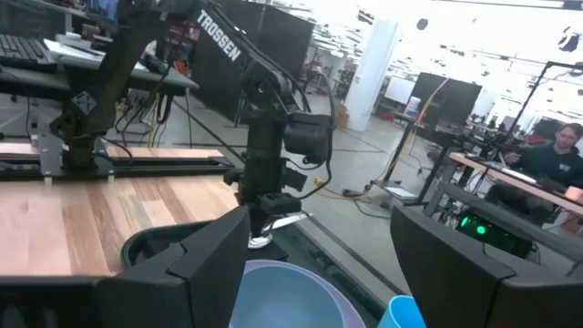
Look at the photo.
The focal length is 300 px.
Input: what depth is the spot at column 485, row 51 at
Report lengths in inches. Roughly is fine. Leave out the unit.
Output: 150
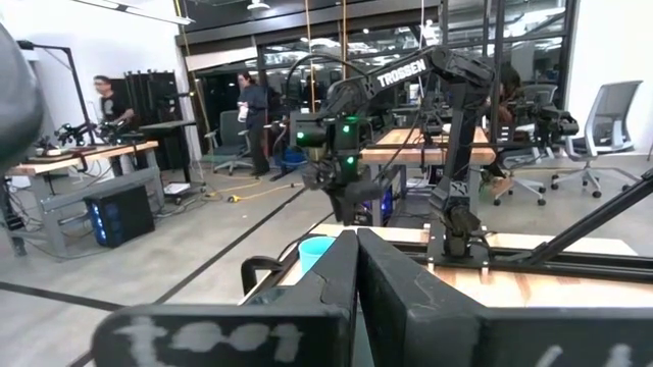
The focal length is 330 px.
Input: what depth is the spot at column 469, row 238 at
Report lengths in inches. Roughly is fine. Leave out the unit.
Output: 29
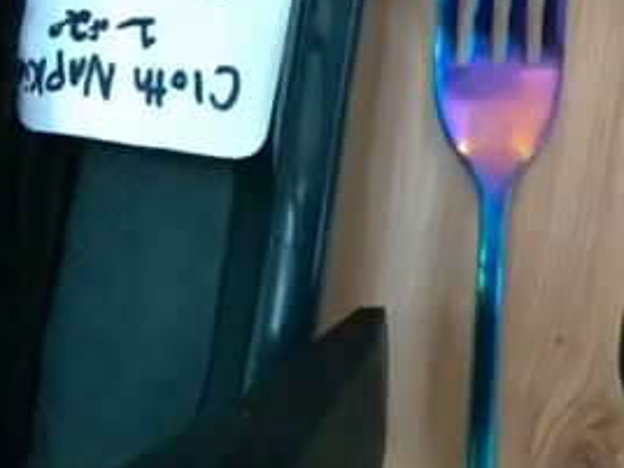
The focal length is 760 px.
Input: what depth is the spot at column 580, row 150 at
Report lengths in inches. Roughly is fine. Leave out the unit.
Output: 6
